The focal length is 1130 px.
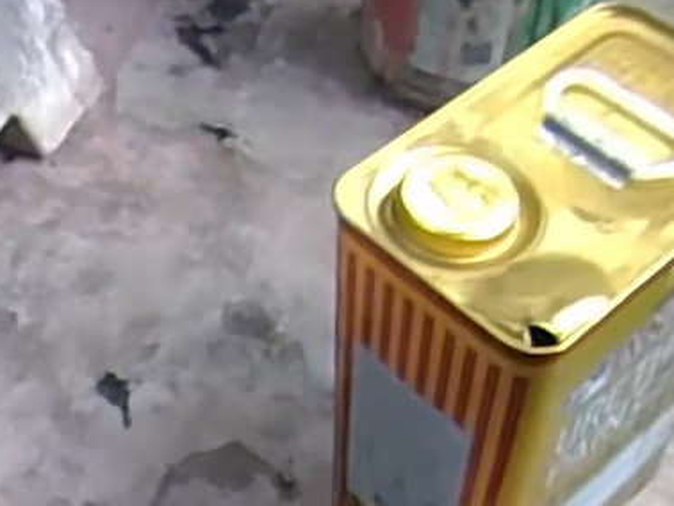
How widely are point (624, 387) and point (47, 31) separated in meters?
0.442

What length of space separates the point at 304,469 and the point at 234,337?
0.098 meters

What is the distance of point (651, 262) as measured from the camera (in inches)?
15.41

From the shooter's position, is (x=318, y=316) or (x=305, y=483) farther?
(x=318, y=316)

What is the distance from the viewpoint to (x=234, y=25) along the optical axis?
84.8 cm

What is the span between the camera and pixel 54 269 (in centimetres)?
69.9

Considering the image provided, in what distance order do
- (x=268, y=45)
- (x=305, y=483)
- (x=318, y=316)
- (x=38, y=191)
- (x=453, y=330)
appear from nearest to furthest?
(x=453, y=330), (x=305, y=483), (x=318, y=316), (x=38, y=191), (x=268, y=45)

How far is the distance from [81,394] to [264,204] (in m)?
0.181

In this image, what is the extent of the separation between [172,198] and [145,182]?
24 mm

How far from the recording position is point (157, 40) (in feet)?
2.779

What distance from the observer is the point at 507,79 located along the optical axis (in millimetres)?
450

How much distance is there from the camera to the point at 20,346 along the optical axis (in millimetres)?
665

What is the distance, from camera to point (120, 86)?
80.1 centimetres

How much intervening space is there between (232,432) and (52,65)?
0.277 metres

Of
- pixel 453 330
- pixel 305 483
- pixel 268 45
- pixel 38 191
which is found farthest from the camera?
pixel 268 45

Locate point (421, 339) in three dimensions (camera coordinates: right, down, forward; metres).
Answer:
(0.030, 0.031, 0.406)

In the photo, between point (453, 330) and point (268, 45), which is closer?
point (453, 330)

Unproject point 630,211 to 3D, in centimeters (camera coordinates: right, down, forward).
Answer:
(10.3, -1.4, 40.9)

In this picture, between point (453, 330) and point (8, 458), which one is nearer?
point (453, 330)

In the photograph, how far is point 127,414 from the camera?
63.8 cm

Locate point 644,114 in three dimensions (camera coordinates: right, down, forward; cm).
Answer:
(11.5, -5.1, 43.8)

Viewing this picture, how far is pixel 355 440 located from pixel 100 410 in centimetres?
19.5

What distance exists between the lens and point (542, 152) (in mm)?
432
